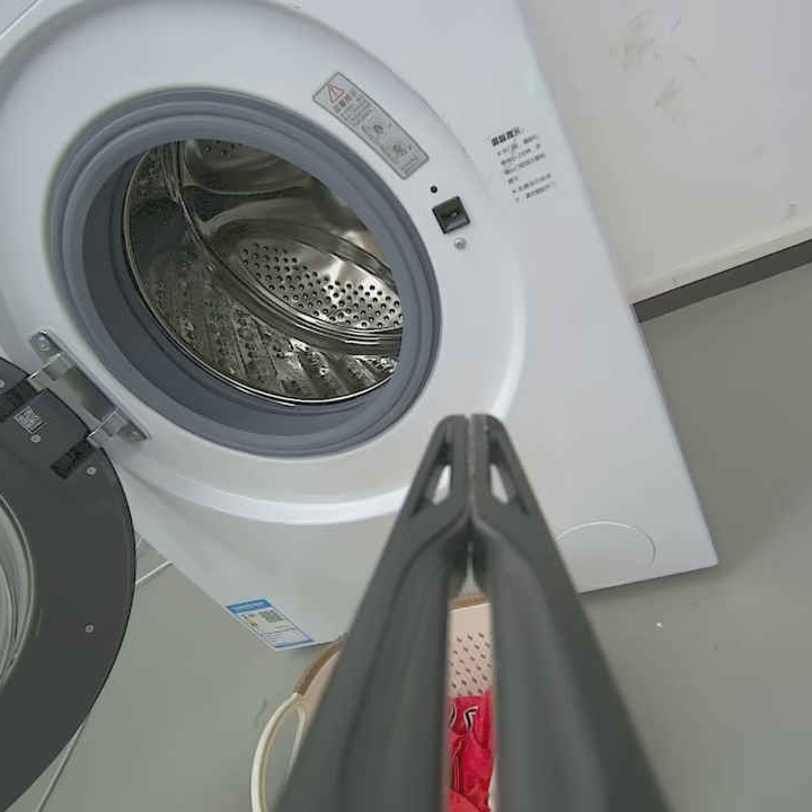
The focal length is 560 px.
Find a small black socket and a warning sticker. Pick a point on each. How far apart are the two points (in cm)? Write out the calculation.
Small black socket: pixel (449, 214), depth ≈ 42.1 cm
Warning sticker: pixel (368, 109), depth ≈ 38.3 cm
Offset across the image ≈ 8.2 cm
Depth offset = 42.1 - 38.3 = 3.8 cm
Straight-line distance = sqrt(offset across the image^2 + depth offset^2) = sqrt(8.2^2 + 3.8^2) = 9.0 cm
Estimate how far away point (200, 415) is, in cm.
57.6
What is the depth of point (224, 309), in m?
0.85
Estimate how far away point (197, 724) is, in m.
0.82
